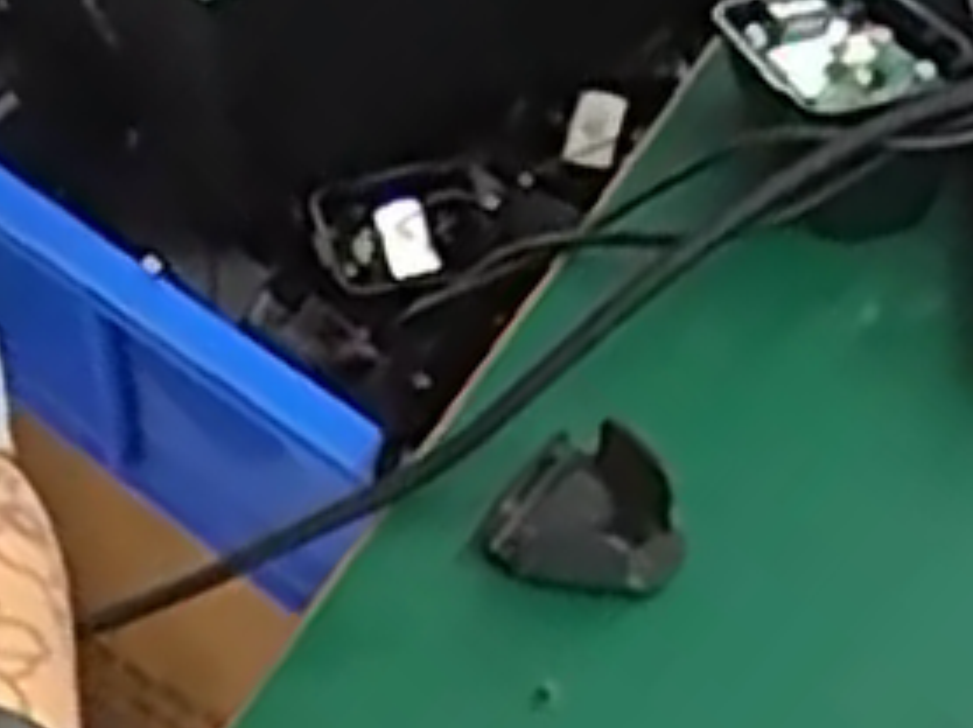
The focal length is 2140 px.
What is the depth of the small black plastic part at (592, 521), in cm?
45.3
